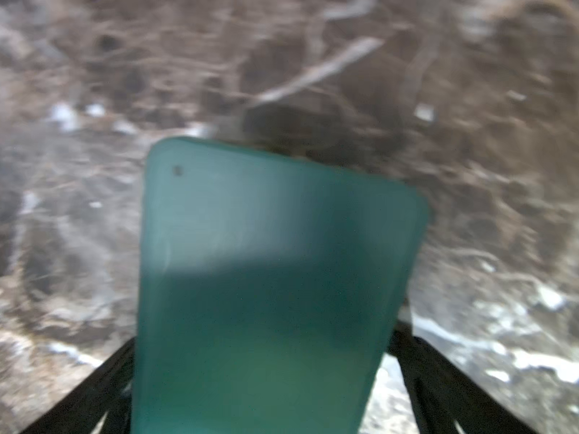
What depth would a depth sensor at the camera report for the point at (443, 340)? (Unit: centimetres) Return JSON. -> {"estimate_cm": 9.5}
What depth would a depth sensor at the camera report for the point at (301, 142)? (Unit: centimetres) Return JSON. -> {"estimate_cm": 7.7}
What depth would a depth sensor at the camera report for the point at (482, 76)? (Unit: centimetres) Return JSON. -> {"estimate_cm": 7.3}
